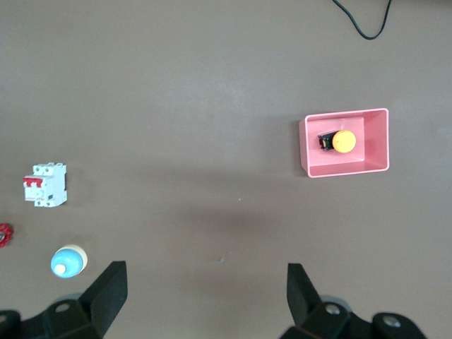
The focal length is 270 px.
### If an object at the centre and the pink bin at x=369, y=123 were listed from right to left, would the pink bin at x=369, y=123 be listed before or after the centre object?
before

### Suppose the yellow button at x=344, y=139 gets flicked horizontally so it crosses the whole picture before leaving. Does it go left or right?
left

